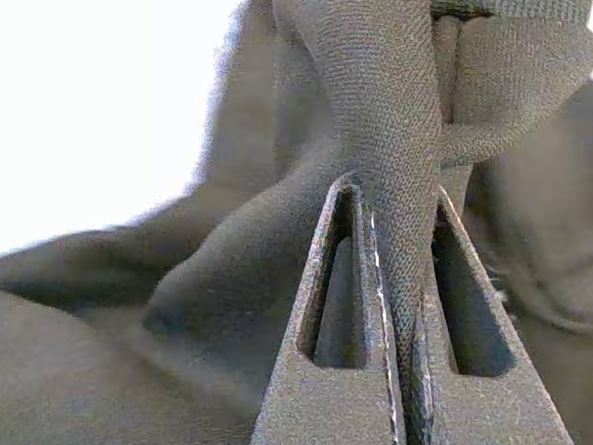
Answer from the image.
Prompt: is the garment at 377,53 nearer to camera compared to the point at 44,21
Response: yes

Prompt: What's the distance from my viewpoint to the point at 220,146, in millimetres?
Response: 287 mm

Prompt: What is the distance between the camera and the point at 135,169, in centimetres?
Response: 28.0 cm

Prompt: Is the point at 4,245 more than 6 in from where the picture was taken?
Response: yes

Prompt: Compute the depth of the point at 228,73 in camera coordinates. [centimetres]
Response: 31.5 cm

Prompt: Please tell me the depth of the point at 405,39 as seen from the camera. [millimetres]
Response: 113 mm

